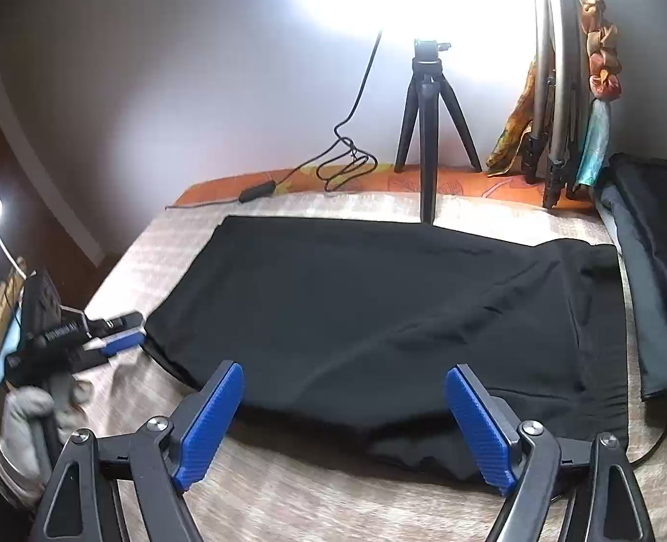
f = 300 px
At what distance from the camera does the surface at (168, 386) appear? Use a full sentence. From where the picture was taken, the surface at (168, 386) is about 244 mm away.
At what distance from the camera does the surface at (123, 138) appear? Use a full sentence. From where the picture was taken, the surface at (123, 138) is about 585 mm away.
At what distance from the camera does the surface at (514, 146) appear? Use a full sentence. From where the picture was taken, the surface at (514, 146) is about 309 mm away.
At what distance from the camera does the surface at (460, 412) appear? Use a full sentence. From where the picture was taken, the surface at (460, 412) is about 88 mm away.
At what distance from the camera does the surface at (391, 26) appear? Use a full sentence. From where the picture was taken, the surface at (391, 26) is about 251 mm away.
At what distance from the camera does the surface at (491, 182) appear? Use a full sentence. From where the picture was taken, the surface at (491, 182) is about 339 mm away.
